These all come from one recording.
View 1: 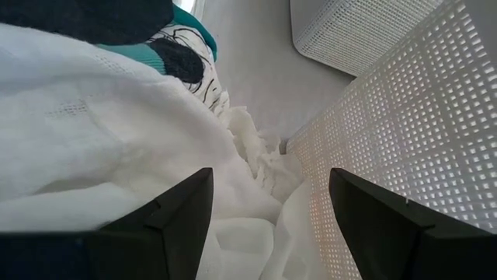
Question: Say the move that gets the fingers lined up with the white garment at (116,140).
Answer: left by 62 mm, up by 21 mm

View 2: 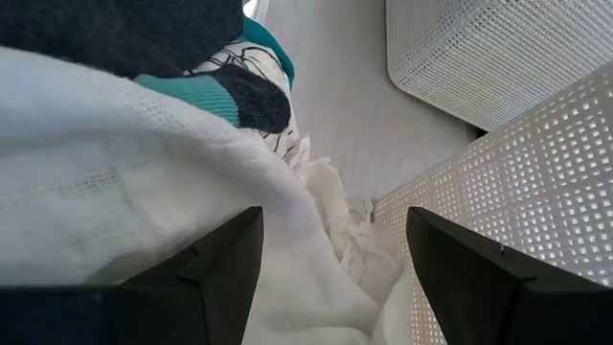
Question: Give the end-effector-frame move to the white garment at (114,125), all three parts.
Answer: left by 52 mm, up by 42 mm, back by 31 mm

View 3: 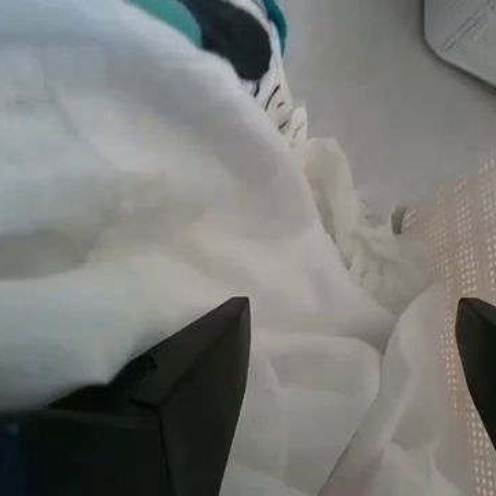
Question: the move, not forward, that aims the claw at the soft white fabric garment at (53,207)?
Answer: left by 59 mm, up by 34 mm

